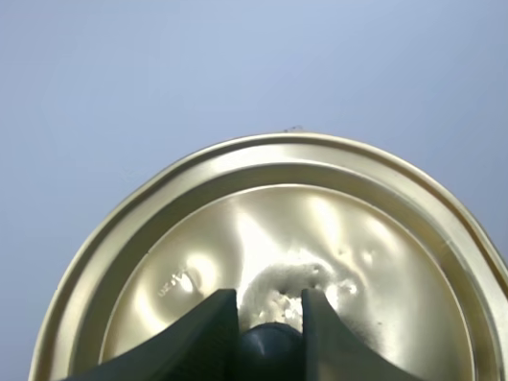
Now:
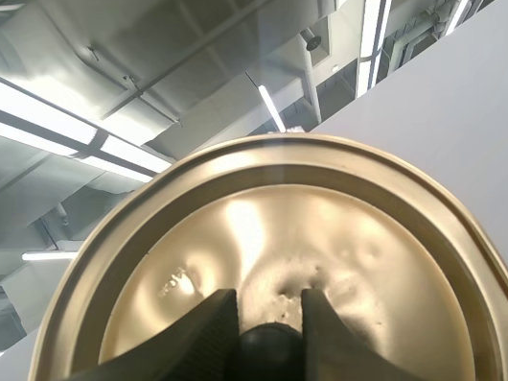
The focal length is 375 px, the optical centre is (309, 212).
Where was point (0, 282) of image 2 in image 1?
out of view
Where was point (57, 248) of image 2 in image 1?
out of view
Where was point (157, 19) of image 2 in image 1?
out of view
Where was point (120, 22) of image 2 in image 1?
out of view
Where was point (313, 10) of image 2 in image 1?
out of view
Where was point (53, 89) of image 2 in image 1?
out of view
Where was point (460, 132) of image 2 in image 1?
out of view
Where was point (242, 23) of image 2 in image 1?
out of view
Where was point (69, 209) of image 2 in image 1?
out of view
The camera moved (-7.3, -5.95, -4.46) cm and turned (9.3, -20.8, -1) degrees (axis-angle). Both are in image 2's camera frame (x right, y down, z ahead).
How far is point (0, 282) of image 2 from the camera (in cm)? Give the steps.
In image 1: out of view, so can't triangulate
Depth by eye ≈ 272.2 cm
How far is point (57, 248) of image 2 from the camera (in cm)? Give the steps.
In image 1: out of view, so can't triangulate
Depth by eye ≈ 261.0 cm
